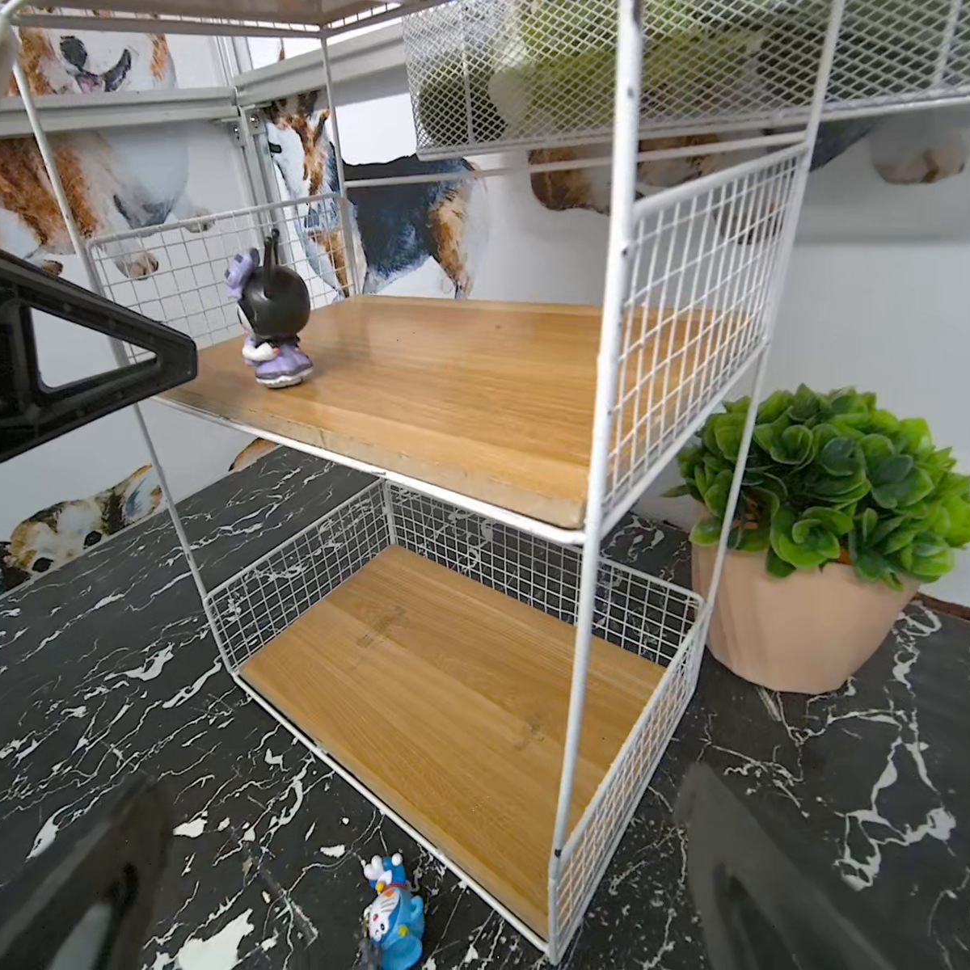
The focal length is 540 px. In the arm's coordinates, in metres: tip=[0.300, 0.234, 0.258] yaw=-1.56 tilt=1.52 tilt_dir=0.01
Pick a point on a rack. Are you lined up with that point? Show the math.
Rack: pixel (613, 335)
Where the gripper would land if it went straight down: below the image
Gap right in the image ≈ 0.048 m
Gap up in the image ≈ 0.062 m
Image right, in the arm's axes = (cos(yaw), sin(yaw)) = (cos(-1.56), sin(-1.56)) = (0.011, -1.000)
Image up, in the arm's axes = (-sin(yaw), cos(yaw)) = (1.000, 0.011)
Move = gap right × image right + gap up × image up = 0.048 × (0.011, -1.000) + 0.062 × (1.000, 0.011) = (0.063, -0.047) m
Goal = tip + move = (0.300, 0.234) + (0.063, -0.047) = (0.363, 0.187) m
Length of the move = √(0.063² + (-0.047)²) = 0.079 m
Lined up (within 0.02 m)? 0.079 ≥ 0.02, so no
